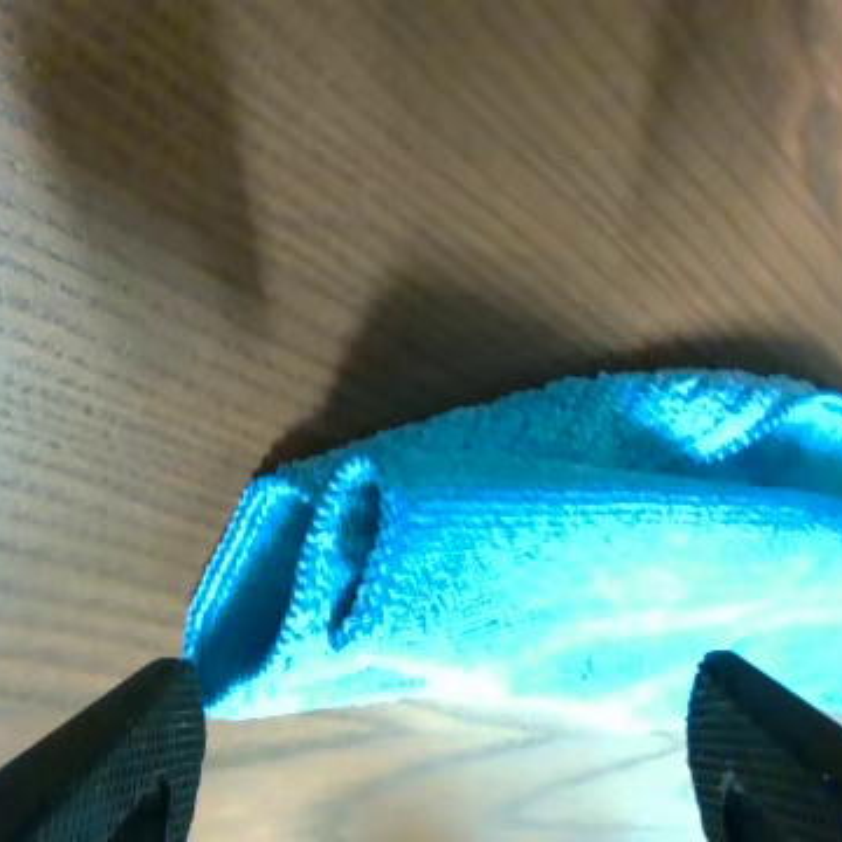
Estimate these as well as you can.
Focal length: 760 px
Query: how far forward along the gripper's axis is the blue cloth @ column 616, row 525 relative to the finger tips
In millimetres, please. Number only.
Result: 54
Query: Give me the side offset to the blue cloth, measured from the fingertips. In millimetres, please.
Result: right: 37
